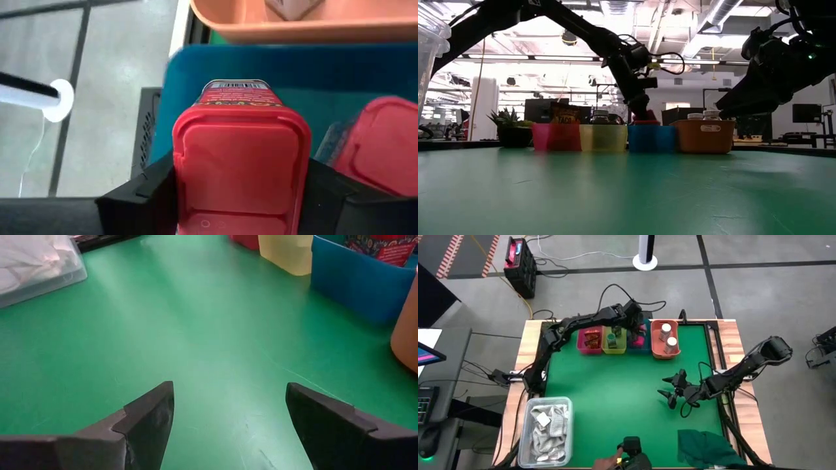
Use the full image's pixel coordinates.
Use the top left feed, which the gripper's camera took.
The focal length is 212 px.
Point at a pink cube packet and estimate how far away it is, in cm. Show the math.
Pixel: (241, 162)
Edge pixels: (173, 157), (308, 157)
Apparent size = 308 − 173 = 135 px
Physical size ≈ 4.8 cm
Depth = focal length × physical size ÷ apparent size = 212 × 4.8 ÷ 135 = 7.5 cm
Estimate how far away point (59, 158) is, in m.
1.404
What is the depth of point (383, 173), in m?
0.085
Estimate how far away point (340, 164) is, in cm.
9.1
